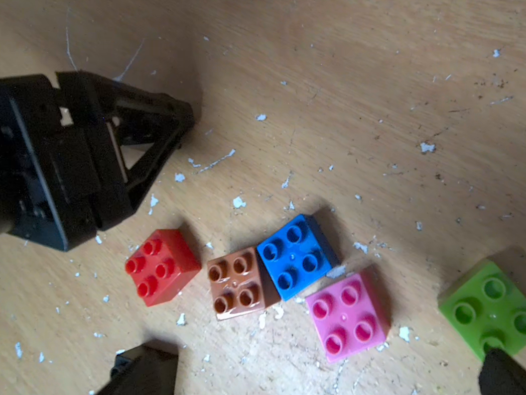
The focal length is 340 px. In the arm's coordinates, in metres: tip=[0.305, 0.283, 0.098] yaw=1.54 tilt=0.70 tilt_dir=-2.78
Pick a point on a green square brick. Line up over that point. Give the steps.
Green square brick: at (492, 310)
Where the gripper would land: (357, 318)
Offset right in the picture ≈ 0.059 m
Offset up in the picture ≈ 0.007 m
Picture right, in the arm's axes = (cos(yaw), sin(yaw)) = (cos(1.54), sin(1.54)) = (0.031, 1.000)
Picture up, in the arm's axes = (-sin(yaw), cos(yaw)) = (-1.000, 0.031)
Move = offset right * picture right + offset up * picture up = 0.059 * (0.031, 1.000) + 0.007 * (-1.000, 0.031) = (-0.005, 0.059) m
Goal = tip + move = (0.305, 0.283) + (-0.005, 0.059) = (0.300, 0.342) m
Distance to move = sqrt((-0.005)^2 + 0.059^2) = 0.059 m
Already lined up (within 0.02 m)? 0.059 >= 0.02, so no
